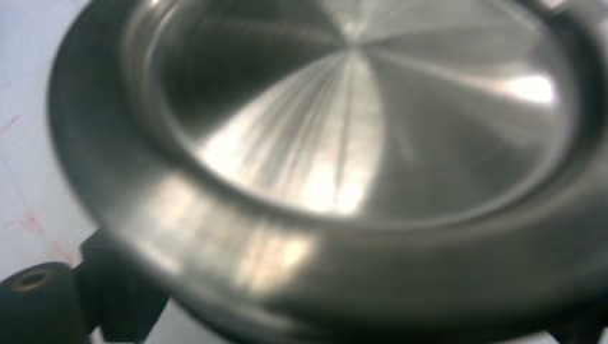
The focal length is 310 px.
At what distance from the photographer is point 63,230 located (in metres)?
0.145

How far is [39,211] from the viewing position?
15.1 cm

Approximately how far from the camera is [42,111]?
18.8 cm

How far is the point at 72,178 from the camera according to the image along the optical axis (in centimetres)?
15.8

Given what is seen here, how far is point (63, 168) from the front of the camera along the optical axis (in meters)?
0.163

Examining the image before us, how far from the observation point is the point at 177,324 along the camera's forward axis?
97 mm

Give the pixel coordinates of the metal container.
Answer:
(359, 144)

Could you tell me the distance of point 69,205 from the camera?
14.9 centimetres

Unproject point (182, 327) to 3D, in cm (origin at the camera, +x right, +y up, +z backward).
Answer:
(-3.8, -4.9, -9.7)

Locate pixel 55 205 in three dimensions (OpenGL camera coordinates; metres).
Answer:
(-0.122, -0.017, -0.152)

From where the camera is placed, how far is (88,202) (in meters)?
0.142
